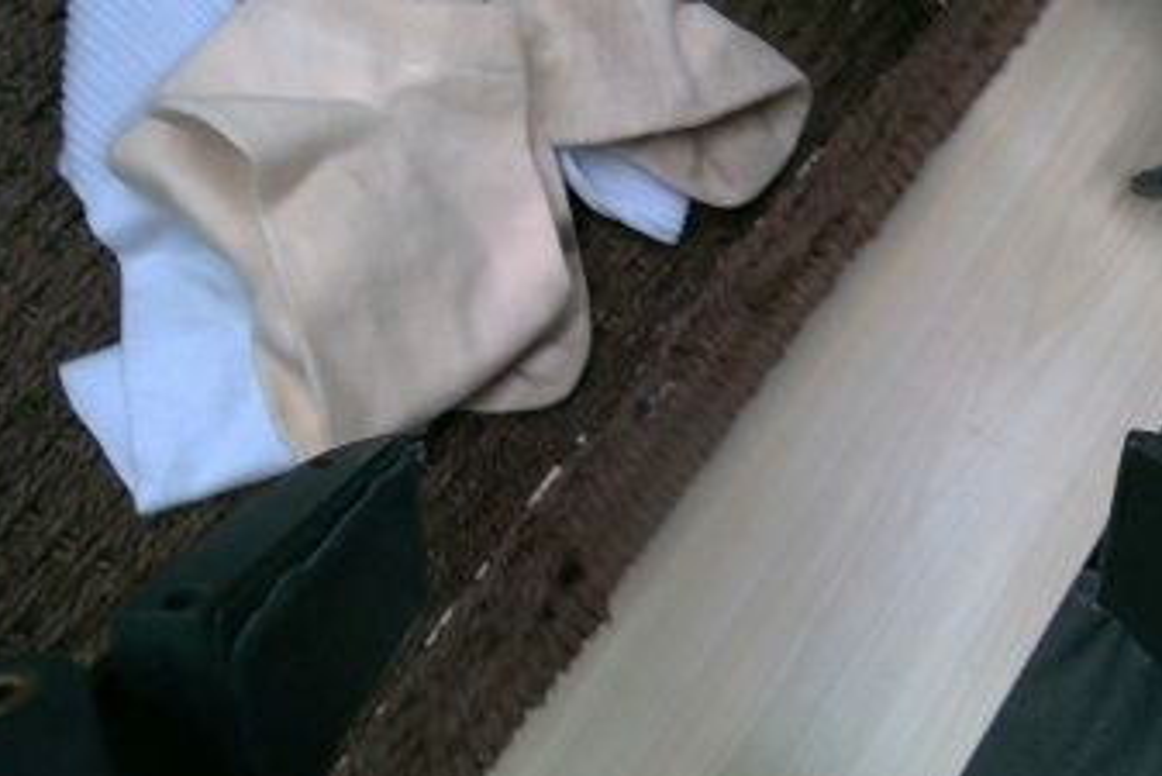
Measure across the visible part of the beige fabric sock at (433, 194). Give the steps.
True span ≈ 9.3 cm
Endpoints: (217, 242), (553, 168)
Span in the image = √((553 − 217)² + (242 − 168)²) = 344 px
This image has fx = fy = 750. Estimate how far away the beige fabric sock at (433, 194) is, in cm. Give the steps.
Distance from the camera = focal length × true span ÷ span in the image = 750 × 9.3 ÷ 344 = 20.3 cm
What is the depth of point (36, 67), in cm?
21.9
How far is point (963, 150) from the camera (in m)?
0.292
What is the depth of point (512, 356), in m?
0.223
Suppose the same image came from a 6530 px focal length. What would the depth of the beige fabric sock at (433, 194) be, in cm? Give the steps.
Distance from the camera = focal length × true span ÷ span in the image = 6530 × 9.3 ÷ 344 = 176.5 cm
